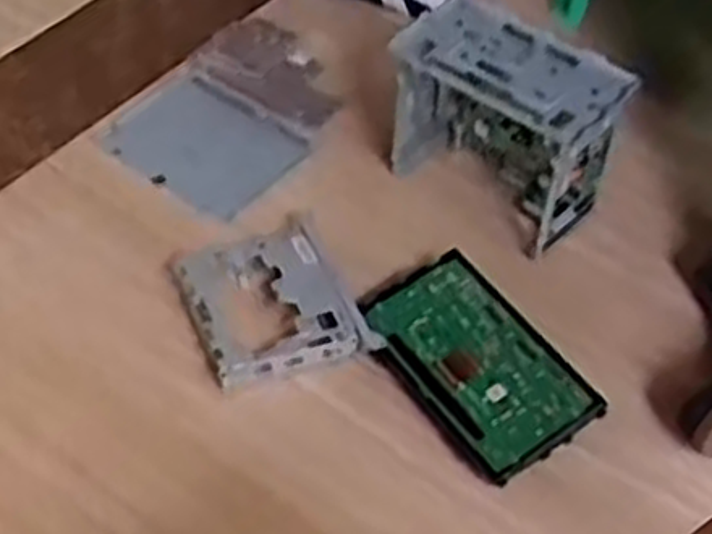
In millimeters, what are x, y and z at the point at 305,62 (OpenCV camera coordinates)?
(-54, -209, 1230)

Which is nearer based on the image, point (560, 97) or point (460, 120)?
point (560, 97)

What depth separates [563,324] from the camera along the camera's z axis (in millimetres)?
1064

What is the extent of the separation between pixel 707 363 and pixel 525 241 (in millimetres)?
195

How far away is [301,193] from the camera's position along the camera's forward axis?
1114mm

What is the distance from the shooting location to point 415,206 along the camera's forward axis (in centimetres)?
111.9

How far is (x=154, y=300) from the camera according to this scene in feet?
3.389

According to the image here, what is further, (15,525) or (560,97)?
(560,97)

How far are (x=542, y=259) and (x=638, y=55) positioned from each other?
0.382 metres

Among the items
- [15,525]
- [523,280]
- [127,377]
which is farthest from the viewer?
[523,280]

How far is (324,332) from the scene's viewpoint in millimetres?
989

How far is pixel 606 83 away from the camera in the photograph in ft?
3.265

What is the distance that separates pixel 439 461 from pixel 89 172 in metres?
0.444

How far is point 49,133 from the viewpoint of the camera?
115.4 centimetres

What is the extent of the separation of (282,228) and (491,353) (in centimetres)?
23.0

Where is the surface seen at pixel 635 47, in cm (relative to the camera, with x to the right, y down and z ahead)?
(31.1, -24.2, 136.6)

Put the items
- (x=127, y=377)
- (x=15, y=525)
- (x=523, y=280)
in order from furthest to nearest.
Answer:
1. (x=523, y=280)
2. (x=127, y=377)
3. (x=15, y=525)

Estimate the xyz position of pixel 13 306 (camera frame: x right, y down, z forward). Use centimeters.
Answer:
(-30.7, 3.5, 102.9)

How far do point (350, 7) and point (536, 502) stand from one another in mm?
602

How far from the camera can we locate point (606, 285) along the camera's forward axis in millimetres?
1081

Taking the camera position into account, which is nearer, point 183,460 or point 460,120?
point 183,460

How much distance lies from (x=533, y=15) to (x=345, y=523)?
69.7cm

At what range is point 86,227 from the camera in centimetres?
108.2
